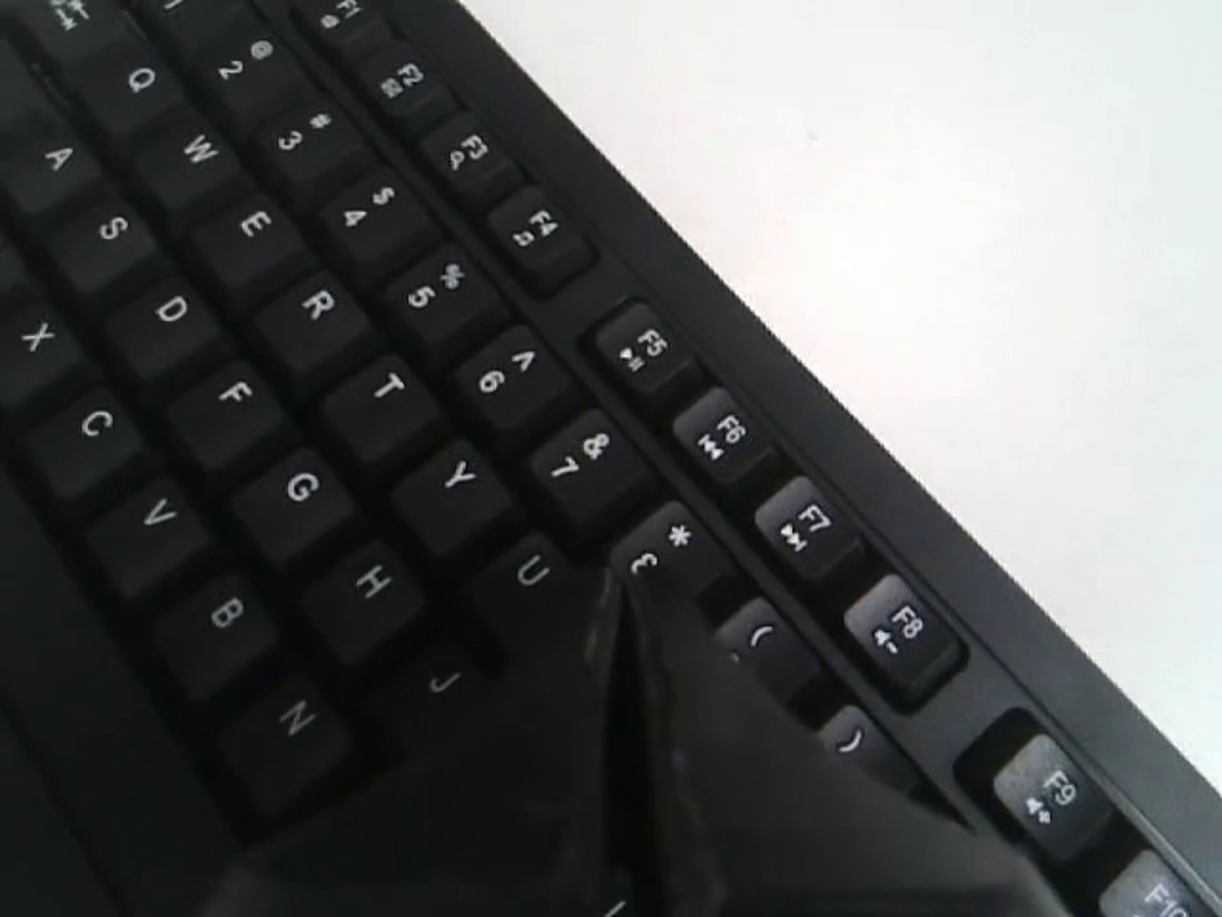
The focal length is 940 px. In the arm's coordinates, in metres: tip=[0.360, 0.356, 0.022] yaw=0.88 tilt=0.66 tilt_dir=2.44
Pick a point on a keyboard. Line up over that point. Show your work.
Keyboard: at (363, 363)
Where the gripper would land: (618, 688)
Error right in the image ~ -0.041 m
Error up in the image ~ 0.049 m
Image right, in the arm's axes = (cos(yaw), sin(yaw)) = (cos(0.88), sin(0.88)) = (0.637, 0.771)
Image up, in the arm's axes = (-sin(yaw), cos(yaw)) = (-0.771, 0.637)
Move = error right * image right + error up * image up = -0.041 * (0.637, 0.771) + 0.049 * (-0.771, 0.637) = (-0.064, 0.000) m
Goal = tip + move = (0.360, 0.356) + (-0.064, 0.000) = (0.296, 0.356) m
Length of the move = sqrt((-0.064)**2 + 0.000**2) = 0.064 m
Lined up to begin with (within 0.02 m)? 0.064 >= 0.02, so no
